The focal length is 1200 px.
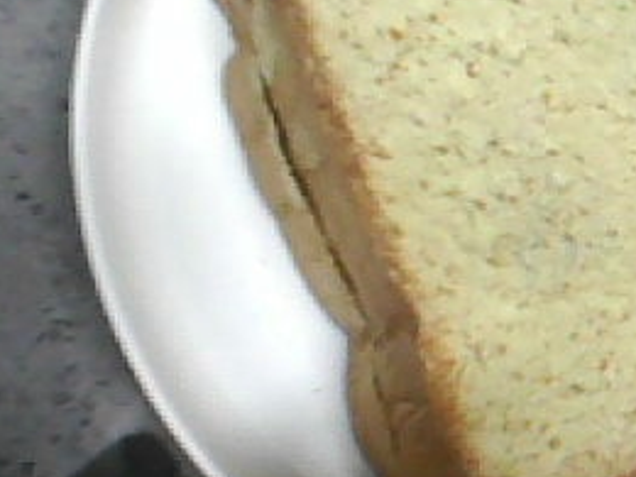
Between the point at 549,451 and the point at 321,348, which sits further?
the point at 321,348

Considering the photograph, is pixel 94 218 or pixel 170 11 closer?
pixel 94 218

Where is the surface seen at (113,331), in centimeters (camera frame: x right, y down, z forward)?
(-3.5, 1.6, 21.9)

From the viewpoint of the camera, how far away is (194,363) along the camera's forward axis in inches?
8.43

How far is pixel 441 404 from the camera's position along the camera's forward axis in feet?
0.62

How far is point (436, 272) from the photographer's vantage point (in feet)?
0.64

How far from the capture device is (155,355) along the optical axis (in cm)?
20.7

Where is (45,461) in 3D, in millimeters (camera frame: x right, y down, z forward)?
(-45, 37, 209)

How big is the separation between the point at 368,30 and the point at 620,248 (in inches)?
2.30

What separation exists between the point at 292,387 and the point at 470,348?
40 mm

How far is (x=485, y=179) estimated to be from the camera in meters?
0.20

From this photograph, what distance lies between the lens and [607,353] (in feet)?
0.67

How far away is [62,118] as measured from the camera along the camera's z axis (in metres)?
0.23

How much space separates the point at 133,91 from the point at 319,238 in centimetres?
4.4

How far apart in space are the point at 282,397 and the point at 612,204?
2.71 inches

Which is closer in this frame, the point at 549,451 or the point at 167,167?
the point at 549,451

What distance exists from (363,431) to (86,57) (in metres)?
0.08

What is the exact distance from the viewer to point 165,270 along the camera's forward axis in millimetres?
218

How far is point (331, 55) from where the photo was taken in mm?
199

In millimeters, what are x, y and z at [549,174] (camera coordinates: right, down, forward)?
(41, -11, 208)

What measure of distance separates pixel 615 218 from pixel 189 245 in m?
0.08
